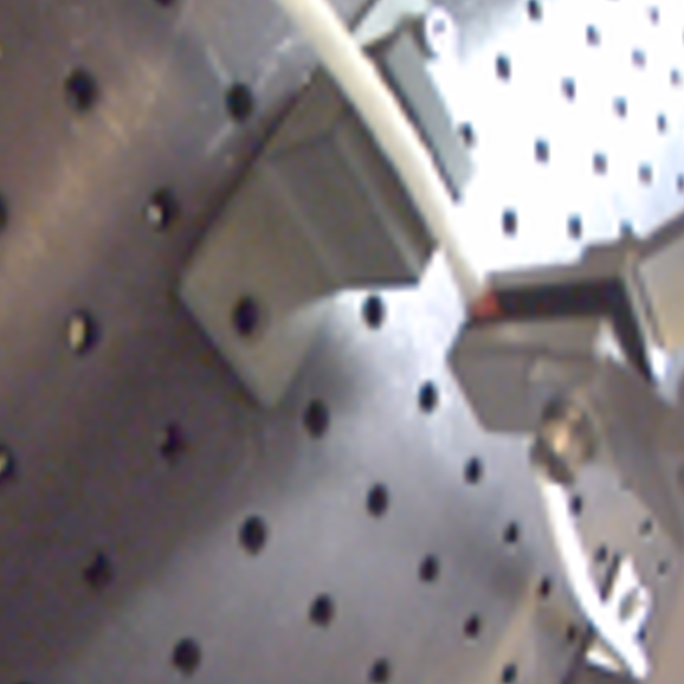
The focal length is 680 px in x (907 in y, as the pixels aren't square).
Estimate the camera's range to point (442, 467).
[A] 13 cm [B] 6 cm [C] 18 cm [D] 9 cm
C
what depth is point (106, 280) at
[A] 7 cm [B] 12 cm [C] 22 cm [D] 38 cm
B
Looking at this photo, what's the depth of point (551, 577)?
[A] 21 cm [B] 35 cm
A
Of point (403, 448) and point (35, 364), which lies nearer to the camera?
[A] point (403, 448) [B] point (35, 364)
B
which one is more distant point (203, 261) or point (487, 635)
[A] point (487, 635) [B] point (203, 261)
A
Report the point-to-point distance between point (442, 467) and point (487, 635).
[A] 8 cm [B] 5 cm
B
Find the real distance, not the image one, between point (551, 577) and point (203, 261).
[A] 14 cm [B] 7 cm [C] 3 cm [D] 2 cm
A
